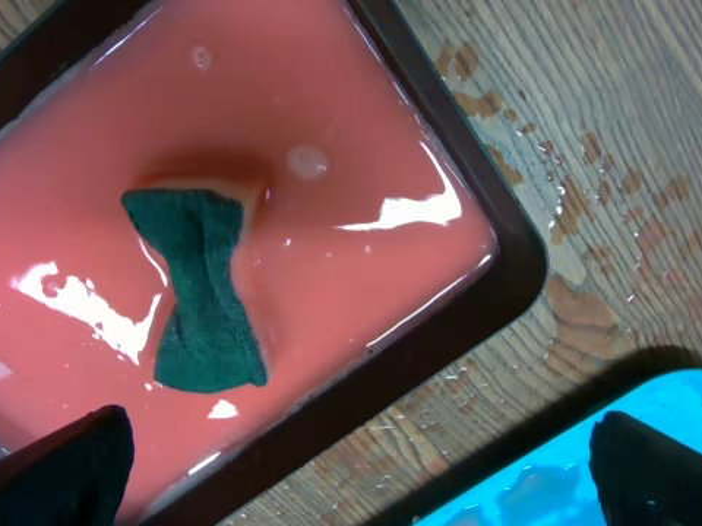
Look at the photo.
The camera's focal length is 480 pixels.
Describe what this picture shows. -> A dark green, bow-shaped piece of material sits in pink liquid in a dark-rimmed tray on a wooden surface, with part of a bright blue item at the lower right and black gripper tips at the bottom.
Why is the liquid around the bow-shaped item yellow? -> The liquid around the bow-shaped item is pink, not yellow.
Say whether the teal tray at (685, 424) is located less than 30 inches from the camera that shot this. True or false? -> true
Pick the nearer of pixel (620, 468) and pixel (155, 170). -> pixel (620, 468)
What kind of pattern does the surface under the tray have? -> Wavy wood grain
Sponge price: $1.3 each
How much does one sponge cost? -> One sponge costs $1.3.
